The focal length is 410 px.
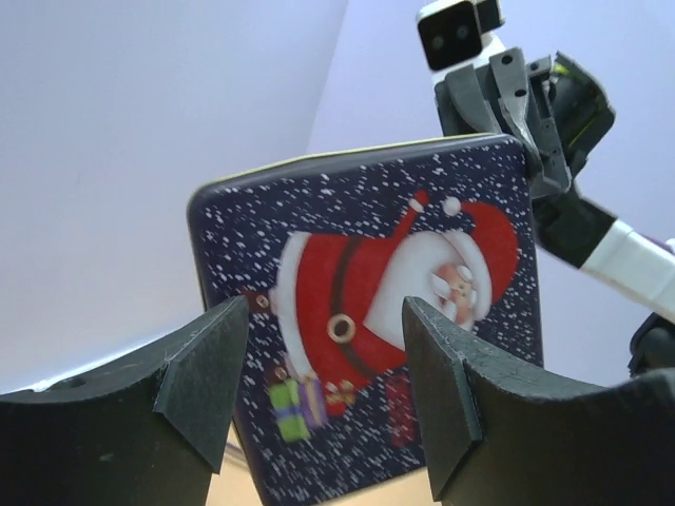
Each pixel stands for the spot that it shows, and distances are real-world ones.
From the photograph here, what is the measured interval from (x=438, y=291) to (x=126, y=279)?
65.6 cm

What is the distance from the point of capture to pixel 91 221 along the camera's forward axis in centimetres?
60.9

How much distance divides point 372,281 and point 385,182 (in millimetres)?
47

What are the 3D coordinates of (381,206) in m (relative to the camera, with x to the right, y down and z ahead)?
(0.019, -0.025, 0.194)

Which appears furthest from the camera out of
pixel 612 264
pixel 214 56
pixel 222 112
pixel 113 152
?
pixel 222 112

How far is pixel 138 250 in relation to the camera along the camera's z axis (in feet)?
2.316

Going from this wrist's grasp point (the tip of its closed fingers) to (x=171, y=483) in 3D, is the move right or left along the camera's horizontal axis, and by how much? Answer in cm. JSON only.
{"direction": "left", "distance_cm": 2.9}

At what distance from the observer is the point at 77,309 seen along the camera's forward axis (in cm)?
65.0

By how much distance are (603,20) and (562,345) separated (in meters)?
0.607

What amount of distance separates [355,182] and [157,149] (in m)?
0.572

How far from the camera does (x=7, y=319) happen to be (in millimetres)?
562

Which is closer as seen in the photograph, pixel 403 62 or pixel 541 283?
pixel 541 283

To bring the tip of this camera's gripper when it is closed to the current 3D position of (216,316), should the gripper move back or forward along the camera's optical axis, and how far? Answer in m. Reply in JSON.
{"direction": "back", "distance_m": 0.030}

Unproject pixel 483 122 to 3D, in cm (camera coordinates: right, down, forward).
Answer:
(9.1, -8.7, 26.2)

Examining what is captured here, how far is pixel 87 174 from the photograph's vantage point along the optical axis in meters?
0.573

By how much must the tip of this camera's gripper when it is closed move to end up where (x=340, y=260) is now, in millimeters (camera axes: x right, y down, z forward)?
(6, -15, 43)

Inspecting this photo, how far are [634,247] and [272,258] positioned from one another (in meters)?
0.357

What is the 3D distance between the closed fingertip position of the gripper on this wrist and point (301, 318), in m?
0.044

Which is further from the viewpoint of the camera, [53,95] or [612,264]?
[53,95]

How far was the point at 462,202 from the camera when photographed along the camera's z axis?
0.205 meters

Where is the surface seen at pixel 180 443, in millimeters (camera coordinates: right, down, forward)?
(-34, 40, 88)

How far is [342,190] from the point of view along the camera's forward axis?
7.44 inches

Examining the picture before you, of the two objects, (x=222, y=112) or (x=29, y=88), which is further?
(x=222, y=112)

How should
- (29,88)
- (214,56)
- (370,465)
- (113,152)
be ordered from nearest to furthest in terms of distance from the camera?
(370,465) < (29,88) < (113,152) < (214,56)

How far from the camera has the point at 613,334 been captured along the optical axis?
2.572ft

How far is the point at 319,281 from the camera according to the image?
19.1 cm

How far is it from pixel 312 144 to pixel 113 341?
1.987ft
